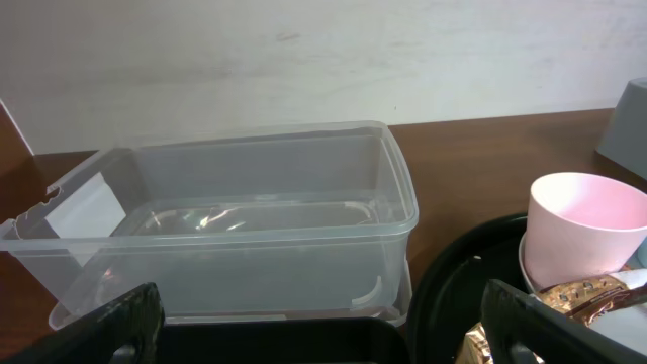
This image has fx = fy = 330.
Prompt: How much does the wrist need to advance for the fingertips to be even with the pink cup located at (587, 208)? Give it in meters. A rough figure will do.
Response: That'd be 0.16 m.

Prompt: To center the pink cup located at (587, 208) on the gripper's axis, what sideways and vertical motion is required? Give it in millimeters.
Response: It's 219 mm to the right and 66 mm down in the gripper's frame.

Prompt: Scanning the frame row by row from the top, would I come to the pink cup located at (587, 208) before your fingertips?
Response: Yes.

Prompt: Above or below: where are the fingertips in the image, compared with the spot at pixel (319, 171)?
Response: The fingertips appear below the spot at pixel (319, 171) in the image.

